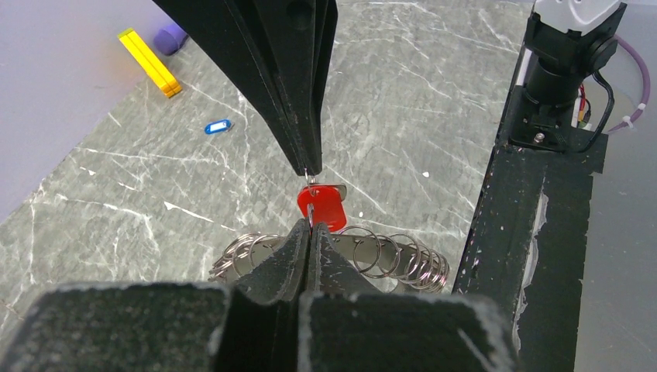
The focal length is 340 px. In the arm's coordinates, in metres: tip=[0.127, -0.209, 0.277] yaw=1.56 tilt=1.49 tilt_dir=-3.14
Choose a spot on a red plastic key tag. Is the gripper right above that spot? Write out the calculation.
Red plastic key tag: pixel (324, 208)
Going straight down, the gripper lands at: (364, 338)
Error right in the image ~ 0.001 m
Error up in the image ~ 0.020 m
Image right, in the arm's axes = (cos(yaw), sin(yaw)) = (cos(1.56), sin(1.56)) = (0.011, 1.000)
Image up, in the arm's axes = (-sin(yaw), cos(yaw)) = (-1.000, 0.011)
Move = error right * image right + error up * image up = 0.001 * (0.011, 1.000) + 0.020 * (-1.000, 0.011) = (-0.020, 0.001) m
Goal = tip + move = (0.127, -0.209) + (-0.020, 0.001) = (0.107, -0.208) m
Distance to move = sqrt((-0.020)**2 + 0.001**2) = 0.02002 m
Lined up (within 0.02 m)? 0.02002 >= 0.02, so no
